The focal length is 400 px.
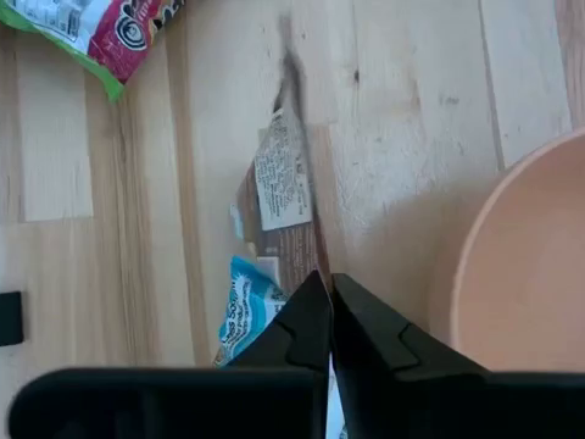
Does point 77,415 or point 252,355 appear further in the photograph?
point 252,355

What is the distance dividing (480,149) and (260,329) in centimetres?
15.4

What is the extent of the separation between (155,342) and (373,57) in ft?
0.62

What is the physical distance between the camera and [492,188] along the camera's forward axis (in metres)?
0.14

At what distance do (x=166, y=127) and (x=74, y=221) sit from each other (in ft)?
0.22

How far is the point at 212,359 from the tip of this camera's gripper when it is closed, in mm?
116

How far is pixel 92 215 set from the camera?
20.0cm

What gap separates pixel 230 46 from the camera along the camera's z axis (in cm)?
21.2

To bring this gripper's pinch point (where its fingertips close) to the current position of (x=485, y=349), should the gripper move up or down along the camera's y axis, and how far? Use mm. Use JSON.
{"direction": "down", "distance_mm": 47}

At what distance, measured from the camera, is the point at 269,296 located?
0.17 metres

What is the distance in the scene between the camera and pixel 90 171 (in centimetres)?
20.2

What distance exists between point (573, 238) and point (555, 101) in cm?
7.8

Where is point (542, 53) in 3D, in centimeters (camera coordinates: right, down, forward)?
(14.4, -9.5, 22.4)

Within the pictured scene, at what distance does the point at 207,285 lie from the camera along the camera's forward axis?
0.661 feet

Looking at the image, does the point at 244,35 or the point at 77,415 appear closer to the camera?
the point at 77,415

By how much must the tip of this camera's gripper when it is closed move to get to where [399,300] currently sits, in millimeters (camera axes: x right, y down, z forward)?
(45, 24, 99)

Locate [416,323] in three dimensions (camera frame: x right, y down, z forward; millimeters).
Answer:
(65, 55, 208)

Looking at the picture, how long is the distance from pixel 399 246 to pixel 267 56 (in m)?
0.12

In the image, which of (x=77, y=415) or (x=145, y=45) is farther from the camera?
(x=145, y=45)

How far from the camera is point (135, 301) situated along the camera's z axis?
19.8cm

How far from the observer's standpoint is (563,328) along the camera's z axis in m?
0.21

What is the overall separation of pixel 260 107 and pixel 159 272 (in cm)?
10.0

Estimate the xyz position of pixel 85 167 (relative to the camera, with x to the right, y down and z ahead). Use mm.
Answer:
(-106, -26, 202)

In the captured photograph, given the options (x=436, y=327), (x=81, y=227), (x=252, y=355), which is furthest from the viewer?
(x=81, y=227)

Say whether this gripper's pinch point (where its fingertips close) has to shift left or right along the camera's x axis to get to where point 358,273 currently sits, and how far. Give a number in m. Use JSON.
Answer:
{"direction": "right", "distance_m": 0.024}

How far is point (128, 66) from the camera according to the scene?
17.3cm

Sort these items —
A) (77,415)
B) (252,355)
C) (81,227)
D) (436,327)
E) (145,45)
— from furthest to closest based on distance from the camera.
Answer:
1. (81,227)
2. (145,45)
3. (436,327)
4. (252,355)
5. (77,415)
